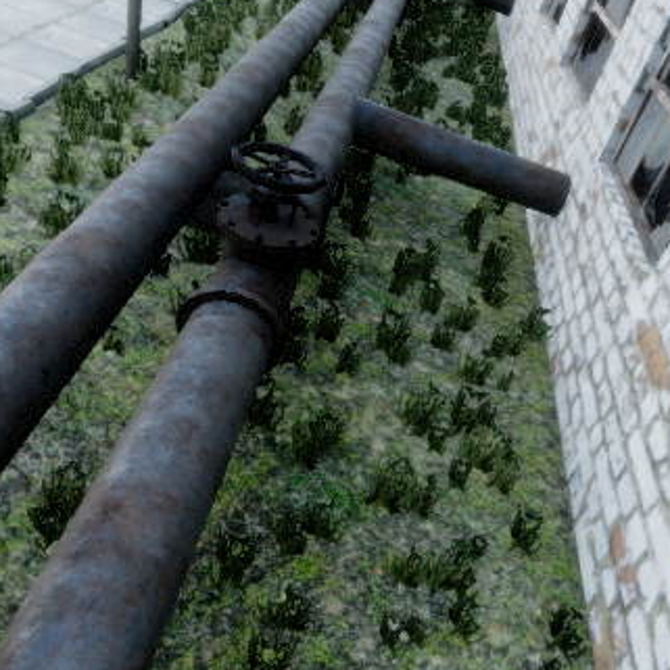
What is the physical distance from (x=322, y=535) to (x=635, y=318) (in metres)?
3.24

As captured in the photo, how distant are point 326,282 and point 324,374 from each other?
1.27 m

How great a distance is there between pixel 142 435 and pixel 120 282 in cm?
154

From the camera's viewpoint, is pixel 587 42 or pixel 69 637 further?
pixel 587 42

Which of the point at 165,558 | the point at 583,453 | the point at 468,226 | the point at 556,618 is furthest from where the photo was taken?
the point at 468,226

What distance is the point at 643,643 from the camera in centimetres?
391

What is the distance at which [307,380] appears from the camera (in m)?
6.27

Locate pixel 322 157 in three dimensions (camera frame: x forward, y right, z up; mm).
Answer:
(7071, -54, 1738)

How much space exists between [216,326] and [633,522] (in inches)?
128

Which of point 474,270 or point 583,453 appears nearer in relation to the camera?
point 583,453

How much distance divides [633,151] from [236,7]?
356 inches

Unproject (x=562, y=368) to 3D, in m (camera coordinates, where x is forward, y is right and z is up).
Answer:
(6.97, 2.50, -0.37)

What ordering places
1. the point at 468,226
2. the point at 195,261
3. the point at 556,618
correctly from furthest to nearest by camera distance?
the point at 468,226, the point at 195,261, the point at 556,618

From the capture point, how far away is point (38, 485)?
15.8 feet

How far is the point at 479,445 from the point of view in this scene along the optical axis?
555cm

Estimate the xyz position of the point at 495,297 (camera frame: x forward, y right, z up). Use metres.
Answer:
(8.05, 2.00, 0.44)

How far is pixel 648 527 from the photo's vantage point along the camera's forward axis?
4.30 metres

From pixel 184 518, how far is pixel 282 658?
1.17m

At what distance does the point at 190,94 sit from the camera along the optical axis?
10771 mm

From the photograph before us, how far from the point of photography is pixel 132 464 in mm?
3503

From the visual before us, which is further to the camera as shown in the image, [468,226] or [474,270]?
[468,226]

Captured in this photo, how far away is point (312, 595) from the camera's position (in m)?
4.50

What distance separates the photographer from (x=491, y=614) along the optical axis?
15.2ft
